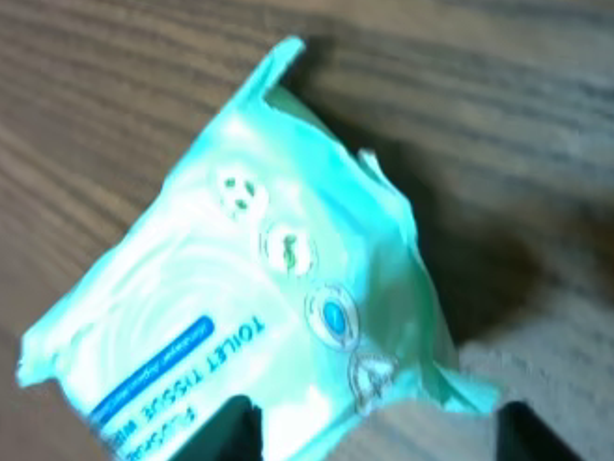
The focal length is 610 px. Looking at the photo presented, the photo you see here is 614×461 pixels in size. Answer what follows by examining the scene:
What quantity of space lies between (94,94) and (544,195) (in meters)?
0.122

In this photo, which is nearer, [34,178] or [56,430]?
[34,178]

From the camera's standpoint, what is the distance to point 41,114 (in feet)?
0.605

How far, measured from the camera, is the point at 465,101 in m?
0.112

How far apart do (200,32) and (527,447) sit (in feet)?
0.375

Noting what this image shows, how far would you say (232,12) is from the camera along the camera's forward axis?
137mm

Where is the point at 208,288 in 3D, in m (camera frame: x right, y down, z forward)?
(-0.018, 0.011, 0.116)

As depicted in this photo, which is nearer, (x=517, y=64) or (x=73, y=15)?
(x=517, y=64)

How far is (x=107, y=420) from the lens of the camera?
0.413 ft

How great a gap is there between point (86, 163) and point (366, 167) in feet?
0.309

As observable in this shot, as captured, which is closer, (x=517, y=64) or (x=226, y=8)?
(x=517, y=64)

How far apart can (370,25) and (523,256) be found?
5.5 centimetres

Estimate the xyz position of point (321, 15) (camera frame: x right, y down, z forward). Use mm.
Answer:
(3, -45, 125)

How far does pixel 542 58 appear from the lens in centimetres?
10.2

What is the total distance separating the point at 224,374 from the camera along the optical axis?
0.376 ft

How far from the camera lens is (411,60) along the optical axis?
4.58 inches

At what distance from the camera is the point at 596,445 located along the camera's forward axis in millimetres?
115

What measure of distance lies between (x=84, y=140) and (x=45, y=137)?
0.66 inches

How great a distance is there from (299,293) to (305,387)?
0.054ft

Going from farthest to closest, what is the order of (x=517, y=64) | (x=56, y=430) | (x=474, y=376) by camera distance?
(x=56, y=430), (x=474, y=376), (x=517, y=64)

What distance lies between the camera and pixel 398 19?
0.379 ft

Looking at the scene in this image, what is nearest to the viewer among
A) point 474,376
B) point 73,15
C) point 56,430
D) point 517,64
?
point 517,64

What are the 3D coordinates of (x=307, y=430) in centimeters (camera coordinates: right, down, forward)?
(0.0, 3.5, 10.8)
